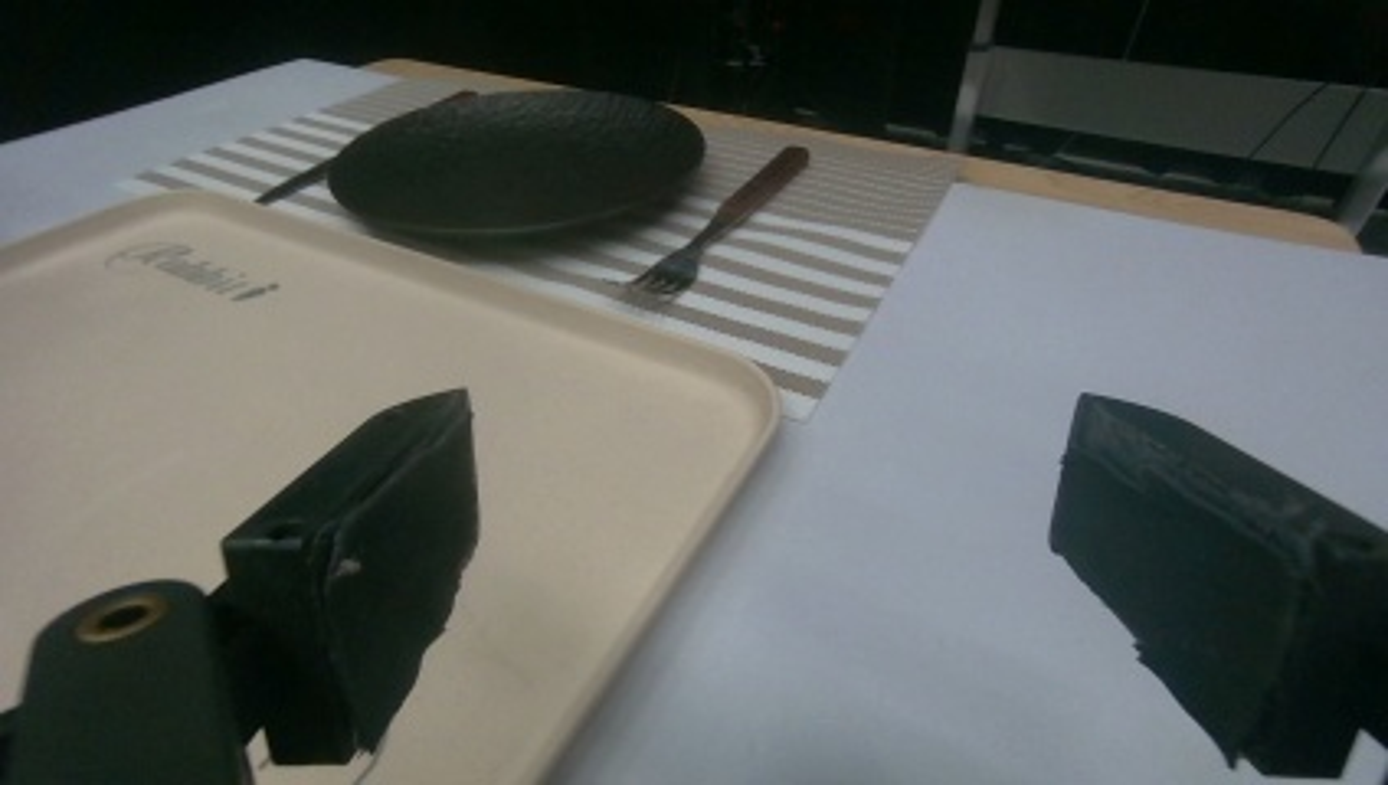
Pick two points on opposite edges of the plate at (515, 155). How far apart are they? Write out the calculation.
Physical size ≈ 20.5 cm
Opposite edges: (325, 172), (702, 157)
Size in pixels = sqrt((702 - 325)^2 + (172 - 157)^2) = 377 px
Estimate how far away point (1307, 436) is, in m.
0.250
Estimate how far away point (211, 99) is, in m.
0.558
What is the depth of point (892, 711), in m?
0.176
